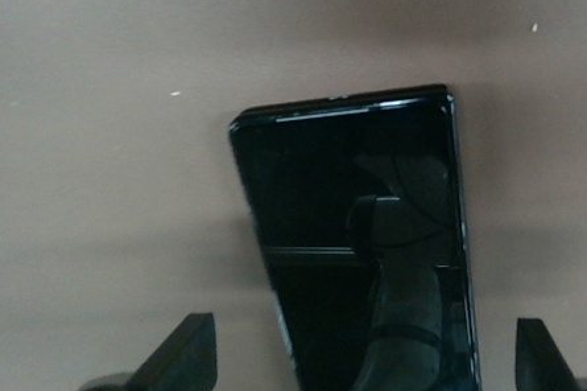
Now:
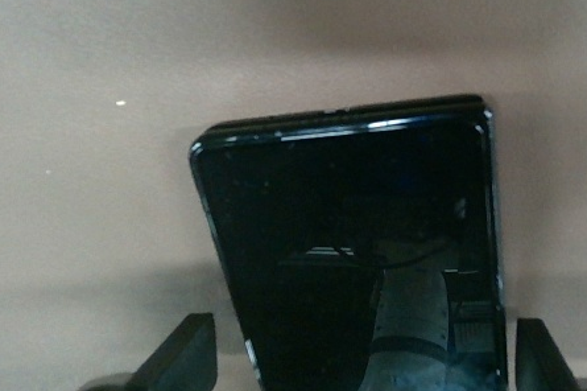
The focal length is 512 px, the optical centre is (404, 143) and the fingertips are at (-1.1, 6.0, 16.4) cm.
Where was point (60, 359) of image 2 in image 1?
[115, 304]
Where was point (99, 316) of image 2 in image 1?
[151, 266]
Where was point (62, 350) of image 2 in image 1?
[118, 296]
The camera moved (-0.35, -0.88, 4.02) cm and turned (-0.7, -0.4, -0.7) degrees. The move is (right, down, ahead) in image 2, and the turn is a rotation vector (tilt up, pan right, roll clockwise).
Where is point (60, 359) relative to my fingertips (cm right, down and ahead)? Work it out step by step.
Match in image 1: (115, 304)
Lens distortion: small
Corrected for the turn = (115, 304) rotated by (0.7, 0.4, 0.7) degrees = (119, 293)
Parallax in y = 293 − 359 = -66 px
Pixels from centre = 293 − 143 = 150 px
Depth = (focal length × move down − pixels from centre × move ahead) ÷ parallax = (512 × (-0.88) − 150 × 4.02) ÷ (-66) = (-450.56 − 603) ÷ (-66) = -1053.56 ÷ (-66) = 16.0 cm
Right of the camera ≈ -10.9 cm
Down from the camera ≈ 6.8 cm
Offset = (right, down, depth) − fingertips = (-10.9, 6.8, 16.0) − (-1.1, 6.0, 16.4) = (-9.8, 0.8, -0.4) cm
If I closed now, would that point be between the fingertips? no
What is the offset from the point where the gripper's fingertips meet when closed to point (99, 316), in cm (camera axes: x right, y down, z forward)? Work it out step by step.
Match in image 1: (151, 266)
Lens distortion: small
Corrected for the turn = (151, 266) rotated by (0.7, 0.4, 0.7) degrees = (155, 256)
Parallax in y = 256 − 316 = -60 px
Pixels from centre = 256 − 143 = 113 px
Depth = (focal length × move down − pixels from centre × move ahead) ÷ parallax = (512 × (-0.88) − 113 × 4.02) ÷ (-60) = (-450.56 − 454.26) ÷ (-60) = -904.82 ÷ (-60) = 15.1 cm
Right of the camera = (x − centre x) × depth ÷ focal length = (99 − 404) × 15.1 ÷ 512 = -9.0 cm
Down from the camera = (y − centre y) × depth ÷ focal length = (316 − 143) × 15.1 ÷ 512 = 5.1 cm
Offset = (right, down, depth) − fingertips = (-9.0, 5.1, 15.1) − (-1.1, 6.0, 16.4) = (-7.9, -0.9, -1.3) cm
If I closed now, would that point be between the fingertips? no
